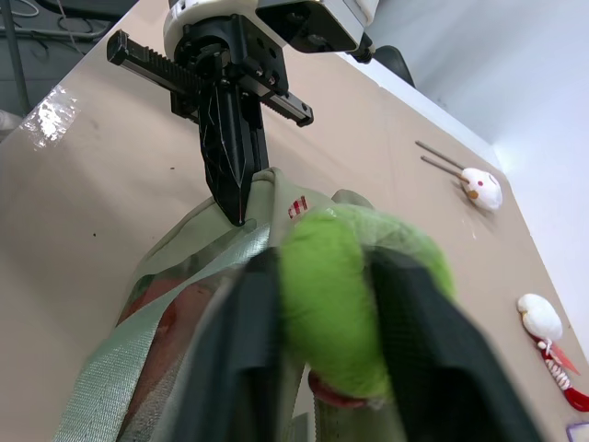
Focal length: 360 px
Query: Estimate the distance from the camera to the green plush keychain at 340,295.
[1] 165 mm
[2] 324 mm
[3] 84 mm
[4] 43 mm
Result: [3] 84 mm
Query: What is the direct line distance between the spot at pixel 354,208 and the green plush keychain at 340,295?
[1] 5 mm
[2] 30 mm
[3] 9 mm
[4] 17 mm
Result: [2] 30 mm
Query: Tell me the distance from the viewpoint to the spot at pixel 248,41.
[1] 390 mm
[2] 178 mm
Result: [2] 178 mm
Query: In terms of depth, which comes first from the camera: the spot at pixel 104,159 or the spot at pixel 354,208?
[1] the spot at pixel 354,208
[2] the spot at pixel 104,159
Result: [1] the spot at pixel 354,208
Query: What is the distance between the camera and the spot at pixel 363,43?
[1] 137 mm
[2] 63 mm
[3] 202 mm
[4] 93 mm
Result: [3] 202 mm
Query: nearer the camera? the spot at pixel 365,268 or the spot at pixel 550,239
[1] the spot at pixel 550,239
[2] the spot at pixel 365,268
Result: [2] the spot at pixel 365,268
